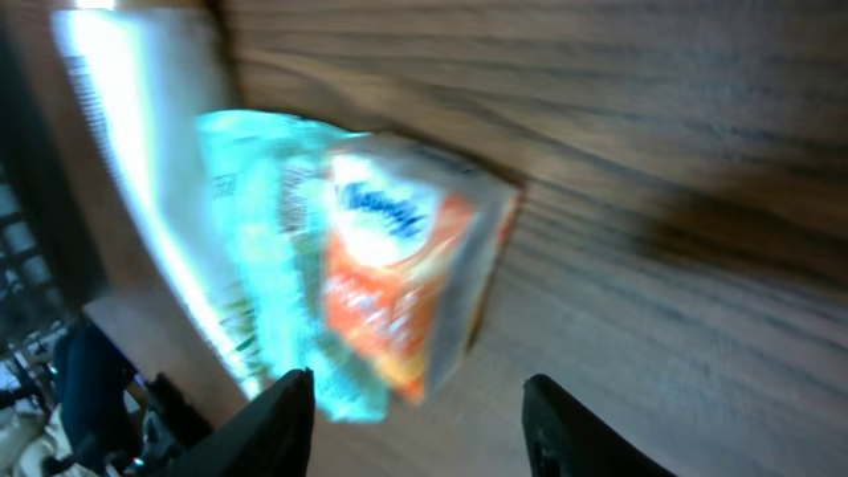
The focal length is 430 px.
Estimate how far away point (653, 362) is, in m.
0.116
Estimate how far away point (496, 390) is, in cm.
15.7
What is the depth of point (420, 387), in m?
0.136
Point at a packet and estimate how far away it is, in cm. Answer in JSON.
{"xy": [422, 210], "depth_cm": 10.6}
